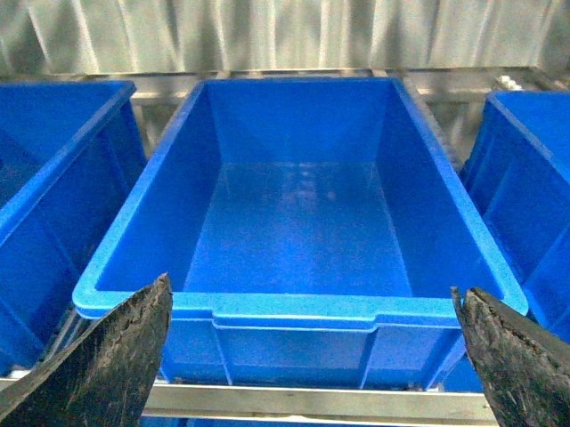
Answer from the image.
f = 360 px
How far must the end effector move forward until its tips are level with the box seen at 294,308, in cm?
11.8 cm along the approach axis.
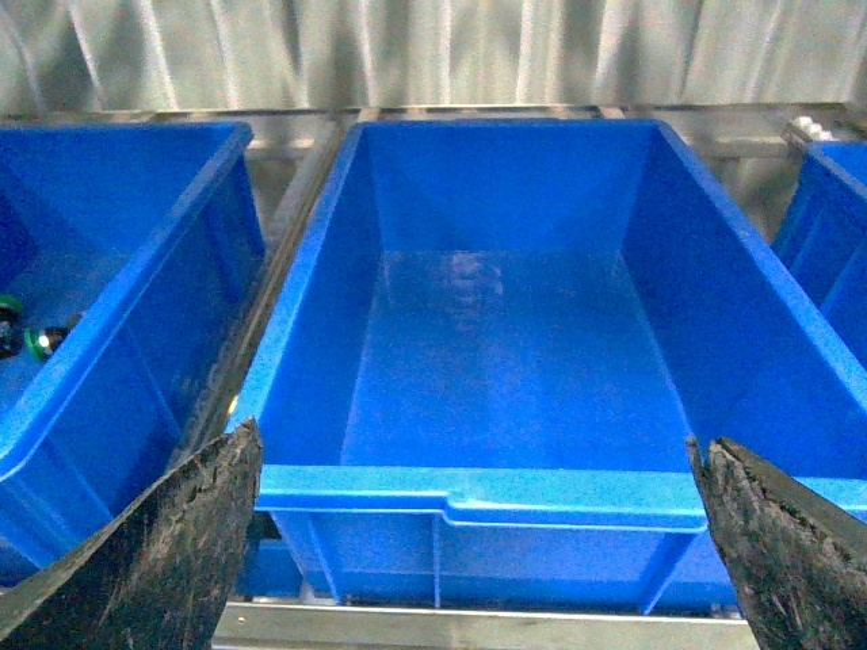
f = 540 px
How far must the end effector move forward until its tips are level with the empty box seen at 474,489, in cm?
10.6 cm along the approach axis.
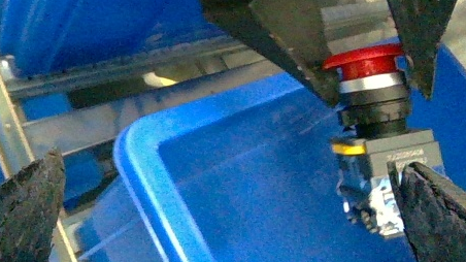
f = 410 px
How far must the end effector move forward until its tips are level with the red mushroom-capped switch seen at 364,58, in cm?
9.0 cm along the approach axis.
